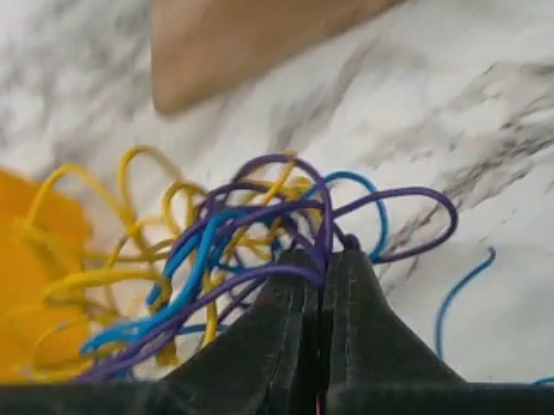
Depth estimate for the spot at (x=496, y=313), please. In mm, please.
Around 270 mm.
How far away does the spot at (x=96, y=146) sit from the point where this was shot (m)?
Around 0.453 m.
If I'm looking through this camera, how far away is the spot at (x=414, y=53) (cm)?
Around 33.9 cm.
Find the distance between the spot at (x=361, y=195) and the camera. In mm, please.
Around 326 mm.
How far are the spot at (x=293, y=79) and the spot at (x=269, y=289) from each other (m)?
Around 0.275 m.
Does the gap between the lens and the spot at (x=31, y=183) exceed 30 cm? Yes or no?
Yes.
